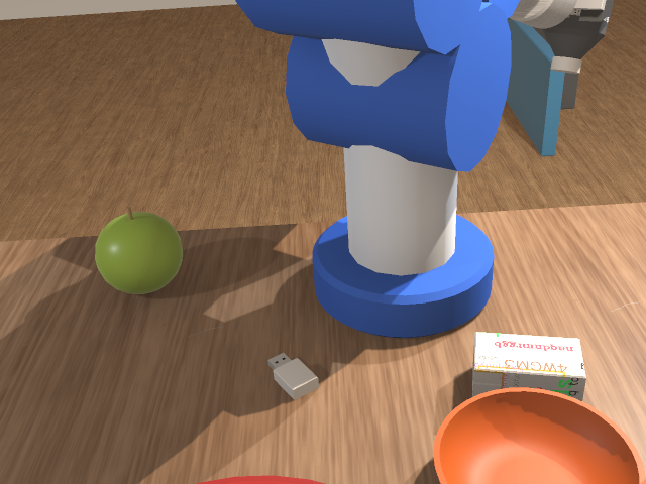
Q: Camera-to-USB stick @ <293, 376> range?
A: 44.4 cm
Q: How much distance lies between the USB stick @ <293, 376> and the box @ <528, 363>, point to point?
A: 14.0 cm
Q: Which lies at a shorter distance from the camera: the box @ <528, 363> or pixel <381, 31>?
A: pixel <381, 31>
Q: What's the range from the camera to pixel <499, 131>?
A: 272.6 cm
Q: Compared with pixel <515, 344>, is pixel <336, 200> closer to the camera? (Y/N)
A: N
